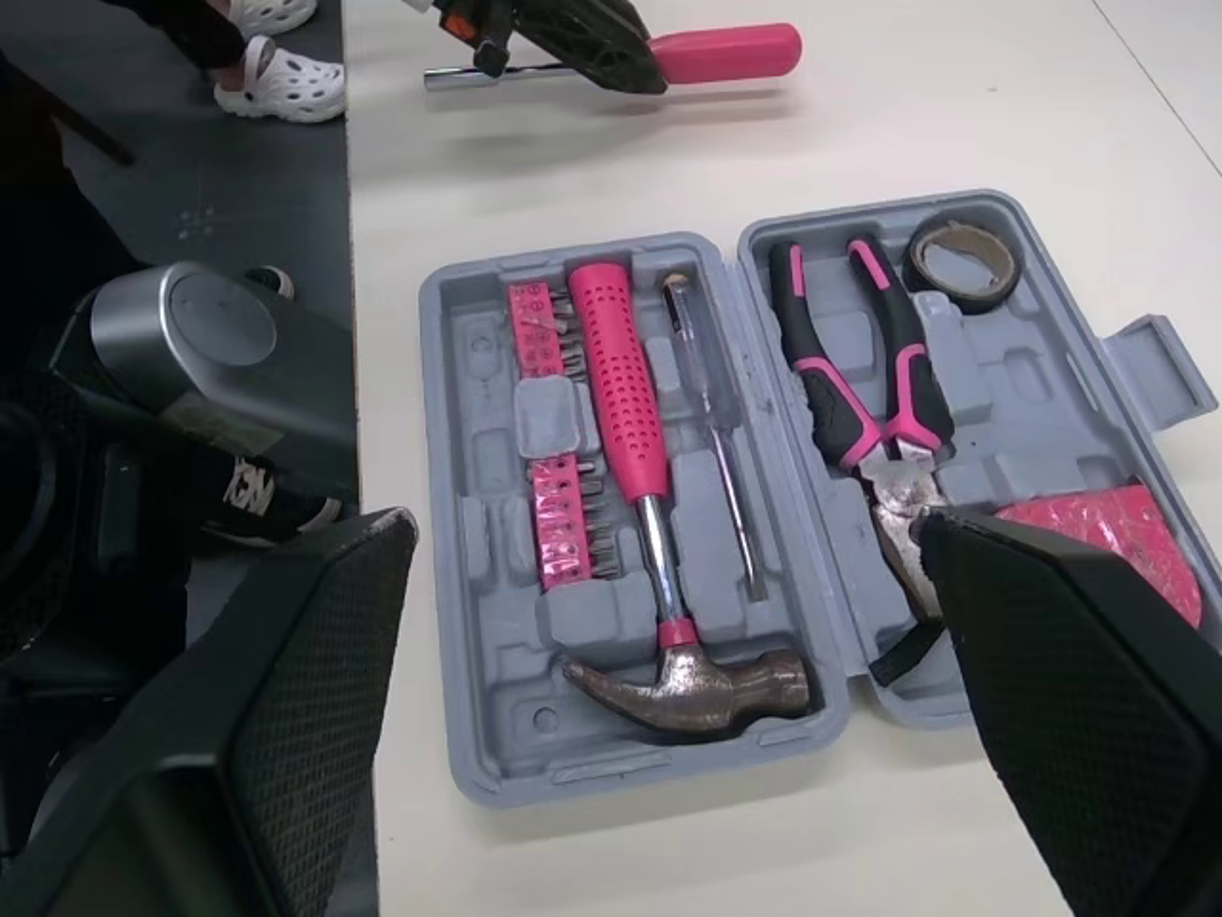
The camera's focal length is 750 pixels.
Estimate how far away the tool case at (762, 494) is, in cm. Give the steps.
Real span ≈ 24.5 cm
Edge pixels: (435, 541), (1151, 440)
Span in the image = √((1151 − 435)² + (541 − 440)²) = 723 px
Distance = focal length × real span / span in the image = 750 × 24.5 / 723 = 25.4 cm
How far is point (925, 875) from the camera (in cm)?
22.0
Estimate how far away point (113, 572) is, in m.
0.28
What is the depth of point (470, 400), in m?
0.29
